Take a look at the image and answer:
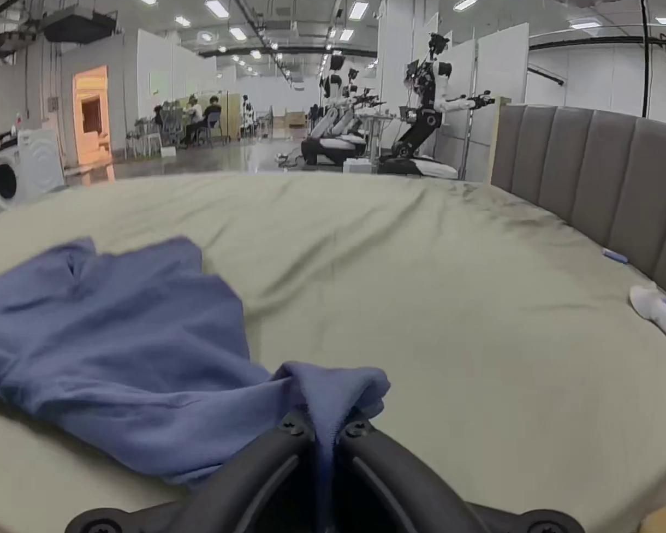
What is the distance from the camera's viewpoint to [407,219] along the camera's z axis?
0.628m

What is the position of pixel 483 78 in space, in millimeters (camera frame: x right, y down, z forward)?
(1621, -2033, 2712)

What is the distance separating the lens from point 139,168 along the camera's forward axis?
14.732 ft

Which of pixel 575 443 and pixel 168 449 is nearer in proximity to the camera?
pixel 168 449

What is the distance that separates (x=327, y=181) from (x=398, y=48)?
6.034 metres

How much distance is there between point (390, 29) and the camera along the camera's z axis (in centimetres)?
502.2

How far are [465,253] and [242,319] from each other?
1.258 ft

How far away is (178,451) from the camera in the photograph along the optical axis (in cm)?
12.1

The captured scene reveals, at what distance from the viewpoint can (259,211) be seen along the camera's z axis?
2.062 ft

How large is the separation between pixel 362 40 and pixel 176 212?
8835 mm

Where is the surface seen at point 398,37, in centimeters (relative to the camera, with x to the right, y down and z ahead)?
(132.0, -458.5, 508.9)

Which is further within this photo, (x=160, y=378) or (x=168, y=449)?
(x=160, y=378)

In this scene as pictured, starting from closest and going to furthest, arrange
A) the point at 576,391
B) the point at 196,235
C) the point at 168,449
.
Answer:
the point at 168,449, the point at 576,391, the point at 196,235

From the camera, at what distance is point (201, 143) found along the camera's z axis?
21.807ft

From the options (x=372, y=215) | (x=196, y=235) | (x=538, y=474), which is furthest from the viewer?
(x=372, y=215)

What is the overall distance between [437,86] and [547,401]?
8.760 feet

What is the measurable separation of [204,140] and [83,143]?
3427mm

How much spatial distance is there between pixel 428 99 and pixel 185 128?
590.2 cm

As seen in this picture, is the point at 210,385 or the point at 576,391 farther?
the point at 576,391

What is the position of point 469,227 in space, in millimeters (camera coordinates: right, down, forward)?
(286, -83, 614)

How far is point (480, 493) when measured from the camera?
5.80 inches

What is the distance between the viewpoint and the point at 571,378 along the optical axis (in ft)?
0.775

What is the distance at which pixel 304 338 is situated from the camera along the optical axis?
281mm
